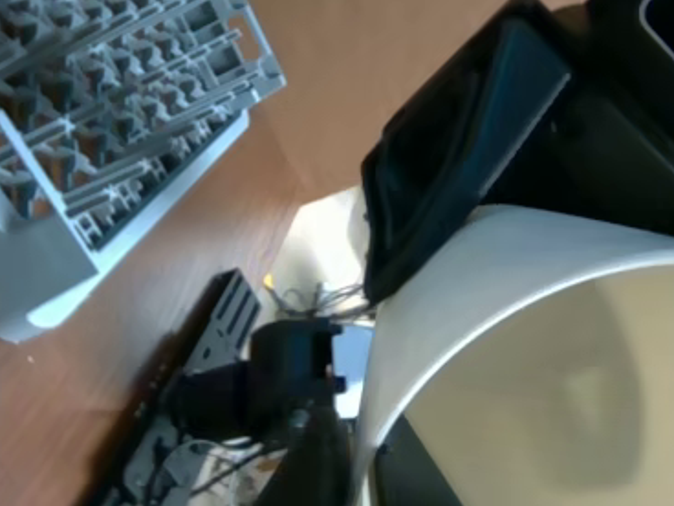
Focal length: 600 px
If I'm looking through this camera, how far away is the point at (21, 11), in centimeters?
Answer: 48.3 cm.
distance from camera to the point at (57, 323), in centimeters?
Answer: 42.7 cm.
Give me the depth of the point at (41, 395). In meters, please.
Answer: 0.421 m.
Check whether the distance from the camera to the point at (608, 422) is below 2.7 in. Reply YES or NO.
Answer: NO.
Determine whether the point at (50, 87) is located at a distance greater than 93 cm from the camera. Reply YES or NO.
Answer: NO.
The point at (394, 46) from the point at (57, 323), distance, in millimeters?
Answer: 644 mm.
